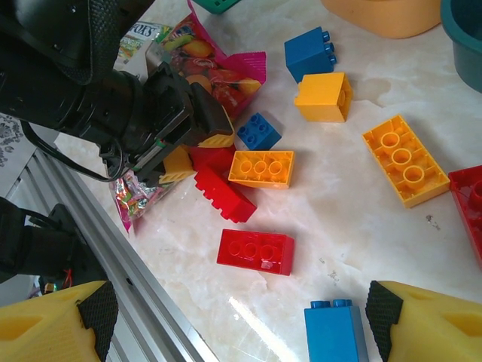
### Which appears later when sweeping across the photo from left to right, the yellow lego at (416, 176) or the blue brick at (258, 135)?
The yellow lego

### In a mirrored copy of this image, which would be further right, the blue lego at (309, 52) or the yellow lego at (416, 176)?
The blue lego

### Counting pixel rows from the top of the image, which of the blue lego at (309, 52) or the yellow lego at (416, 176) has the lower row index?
The blue lego

